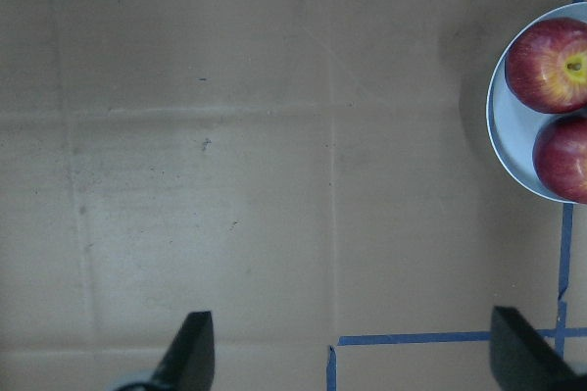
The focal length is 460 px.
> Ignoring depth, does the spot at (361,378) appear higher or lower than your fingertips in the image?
lower
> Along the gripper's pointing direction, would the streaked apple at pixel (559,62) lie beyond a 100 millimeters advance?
yep
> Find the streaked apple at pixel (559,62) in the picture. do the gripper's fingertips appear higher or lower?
lower
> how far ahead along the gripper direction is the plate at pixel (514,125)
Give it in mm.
267 millimeters
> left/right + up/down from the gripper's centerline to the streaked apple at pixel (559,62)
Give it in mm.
right by 175 millimeters and up by 111 millimeters
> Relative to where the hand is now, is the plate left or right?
right
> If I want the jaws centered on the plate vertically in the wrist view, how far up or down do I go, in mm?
up by 59 millimeters
